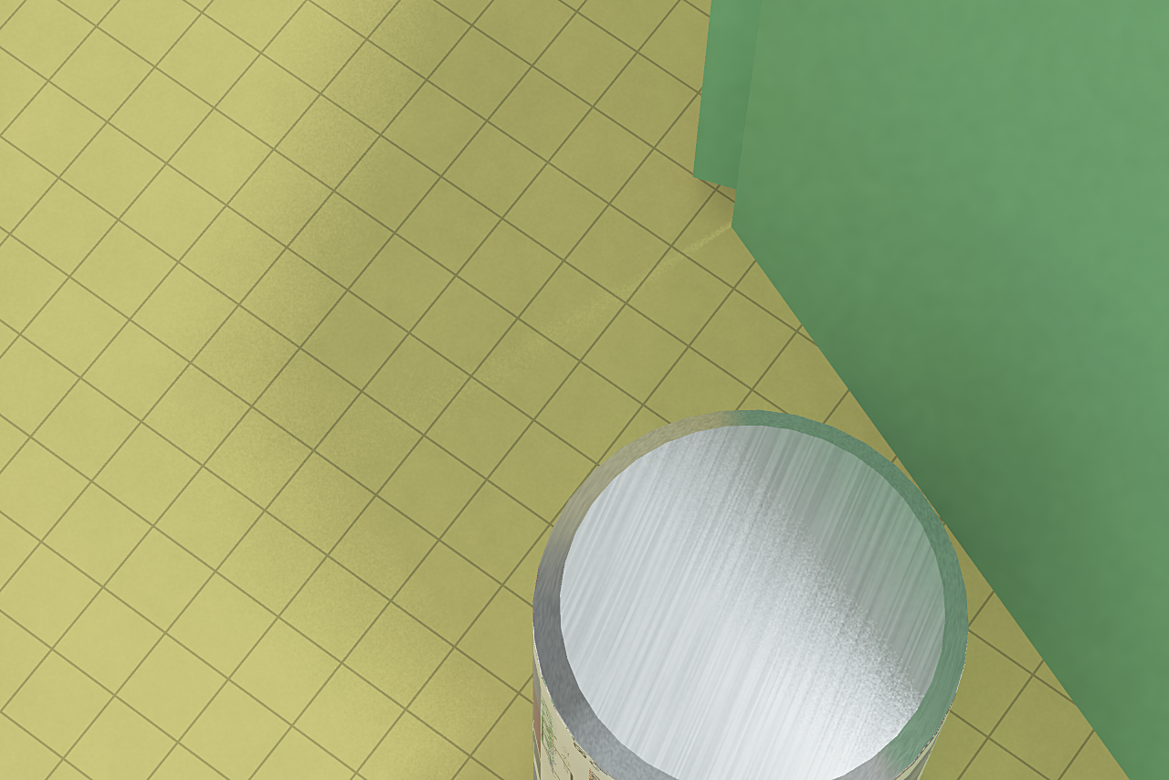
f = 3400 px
1. Compute the depth of the spot at pixel x=1027, y=395 in camera coordinates. Use centimetres. No need to be exact. Tell me briefly.
56 centimetres or so.
2. How far away from the viewer does the spot at pixel x=1142, y=310 sit in centimetres? No need to be exact. Tell me briefly.
About 50 centimetres from the camera.
3. Could you work out the distance between the spot at pixel x=856, y=466 and the spot at pixel x=21, y=647 in centimetres? No need to be exact. Tell me briefly.
About 19 centimetres apart.
4. What distance is the spot at pixel x=313, y=300 from the camera at in centimetres? No need to be exact. Tell me briefly.
Its depth is about 66 centimetres.
